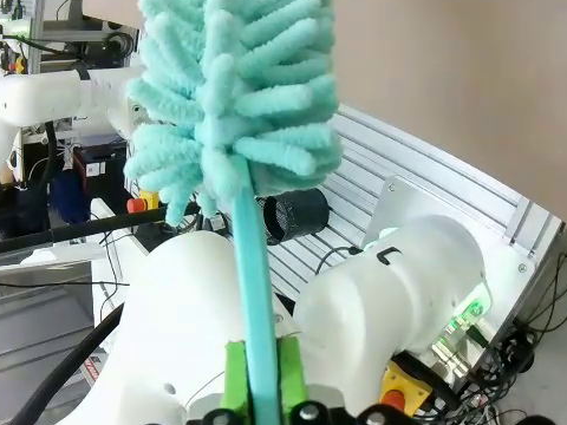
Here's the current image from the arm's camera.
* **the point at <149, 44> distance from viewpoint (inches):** 5.0
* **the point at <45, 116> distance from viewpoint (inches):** 30.8
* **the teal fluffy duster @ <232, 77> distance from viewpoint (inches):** 4.6
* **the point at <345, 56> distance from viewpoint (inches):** 18.5
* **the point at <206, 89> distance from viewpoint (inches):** 4.6
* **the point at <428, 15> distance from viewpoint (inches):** 14.6
